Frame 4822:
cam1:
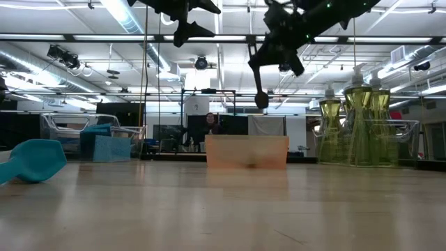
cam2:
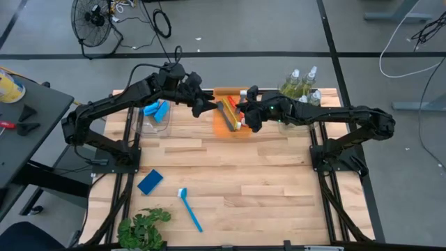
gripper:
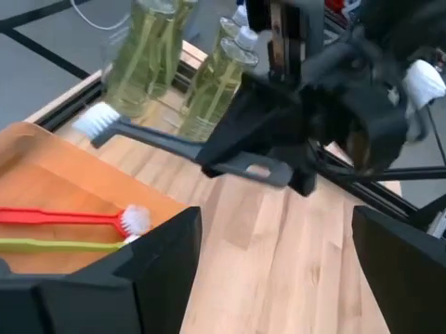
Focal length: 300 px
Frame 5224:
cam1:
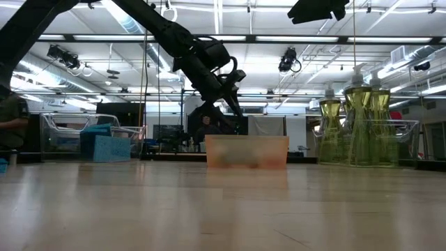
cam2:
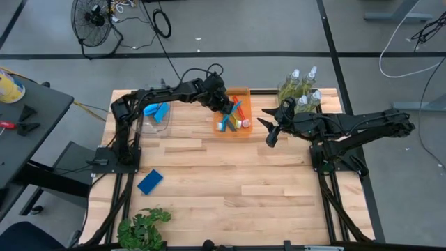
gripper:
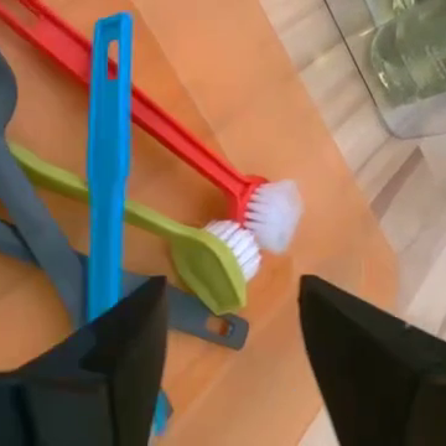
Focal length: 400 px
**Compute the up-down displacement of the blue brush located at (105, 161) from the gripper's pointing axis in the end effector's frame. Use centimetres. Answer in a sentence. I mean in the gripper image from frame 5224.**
The gripper's vertical error to the blue brush located at (105, 161), expressed in its own frame, is 2.4 cm up.

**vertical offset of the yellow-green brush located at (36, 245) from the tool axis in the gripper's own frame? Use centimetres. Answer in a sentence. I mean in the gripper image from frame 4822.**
The up/down move of the end effector in its own frame that lines it up with the yellow-green brush located at (36, 245) is 13.7 cm down.

